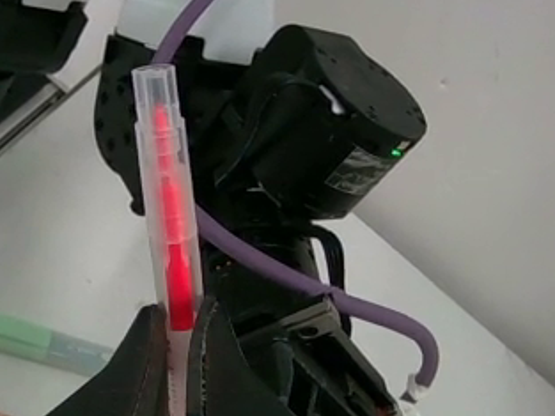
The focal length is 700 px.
Where along the depth axis is the spot at pixel x=64, y=223, counting from the camera?
~54.1cm

Find the depth of the spot at pixel x=226, y=98.
~30.6cm

Is the spot at pixel x=353, y=351 in excess of 55cm from the lens?
no

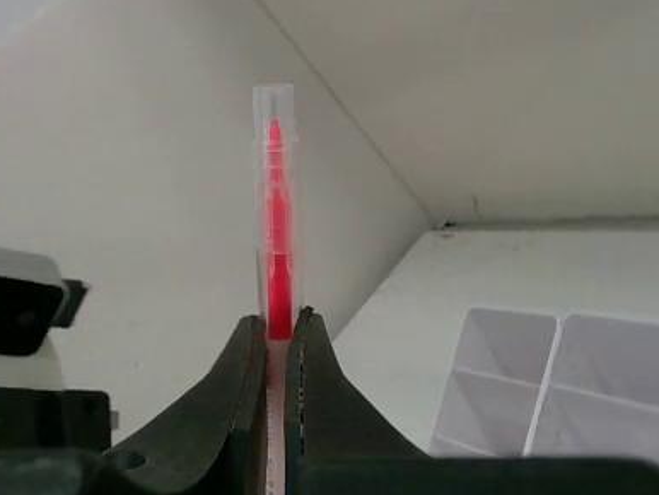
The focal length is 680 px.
Where along the depth axis is the spot at pixel x=171, y=301, counting from the camera?
~84.5cm

Find the depth of the spot at pixel x=468, y=200.
~93.5cm

Is the spot at pixel x=157, y=407 in excess of 100cm from the lens?
no

